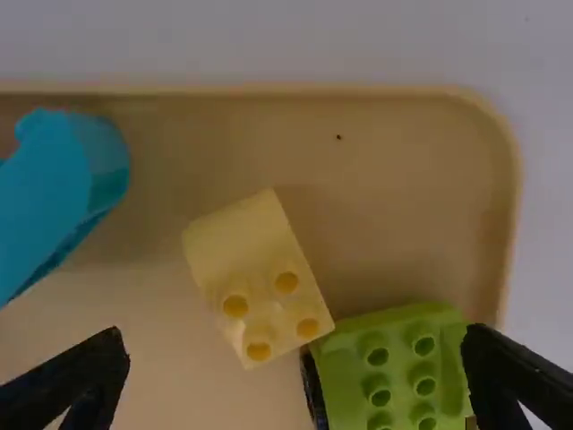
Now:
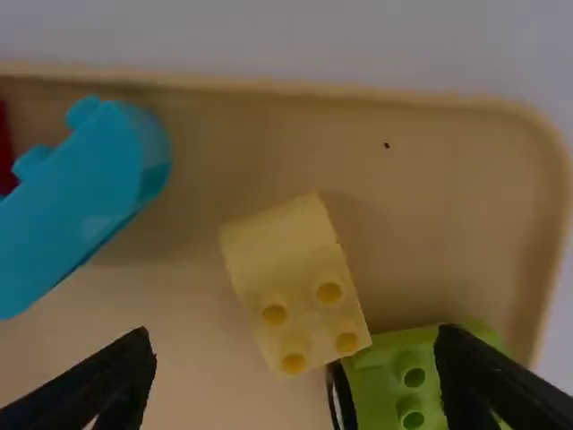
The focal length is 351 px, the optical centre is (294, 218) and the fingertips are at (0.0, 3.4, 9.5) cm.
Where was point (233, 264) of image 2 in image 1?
[194, 261]
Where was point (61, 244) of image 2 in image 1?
[24, 250]
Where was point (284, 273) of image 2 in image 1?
[242, 266]
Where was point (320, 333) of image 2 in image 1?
[282, 321]
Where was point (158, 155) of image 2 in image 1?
[112, 162]
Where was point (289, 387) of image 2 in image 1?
[262, 375]
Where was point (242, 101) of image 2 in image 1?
[196, 104]
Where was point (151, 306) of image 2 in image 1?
[124, 306]
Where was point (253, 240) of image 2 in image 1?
[212, 237]
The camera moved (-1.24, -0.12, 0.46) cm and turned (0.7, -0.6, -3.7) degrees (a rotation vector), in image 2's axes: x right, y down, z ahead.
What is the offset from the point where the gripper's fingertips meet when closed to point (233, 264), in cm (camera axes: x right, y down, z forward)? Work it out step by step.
In image 1: (194, 261)
Lens distortion: small
Corrected for the turn = (194, 261) rotated by (-0.7, 0.6, 3.7) degrees = (195, 259)
Disparity in x = 195 − 233 = -38 px
Pixels from centre = 195 − 294 = -99 px
Depth = (focal length × move right − pixels from centre × move ahead) ÷ disparity = (351 × (-1.24) − (-99) × 0.46) ÷ (-38) = (-435.24 − (-45.54)) ÷ (-38) = -389.7 ÷ (-38) = 10.3 cm
Right of the camera = (x − centre x) × depth ÷ focal length = (233 − 294) × 10.3 ÷ 351 = -1.8 cm
Down from the camera = (y − centre y) × depth ÷ focal length = (264 − 218) × 10.3 ÷ 351 = 1.3 cm
From the fingertips = (right, down, depth) − fingertips = (-1.8, 1.3, 10.3) − (0.0, 3.4, 9.5) = (-1.8, -2.1, 0.8) cm
Would the fingertips close on that exact spot? no
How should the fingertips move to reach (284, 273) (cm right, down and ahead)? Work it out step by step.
In image 1: (242, 266)
Lens distortion: small
Corrected for the turn = (242, 266) rotated by (-0.7, 0.6, 3.7) degrees = (243, 267)
Disparity in x = 243 − 284 = -41 px
Pixels from centre = 243 − 294 = -51 px
Depth = (focal length × move right − pixels from centre × move ahead) ÷ disparity = (351 × (-1.24) − (-51) × 0.46) ÷ (-41) = (-435.24 − (-23.46)) ÷ (-41) = -411.78 ÷ (-41) = 10.0 cm
Right of the camera = (x − centre x) × depth ÷ focal length = (284 − 294) × 10.0 ÷ 351 = -0.3 cm
Down from the camera = (y − centre y) × depth ÷ focal length = (273 − 218) × 10.0 ÷ 351 = 1.6 cm
From the fingertips = (right, down, depth) − fingertips = (-0.3, 1.6, 10.0) − (0.0, 3.4, 9.5) = (-0.3, -1.8, 0.5) cm
Would the fingertips close on that exact spot? maybe
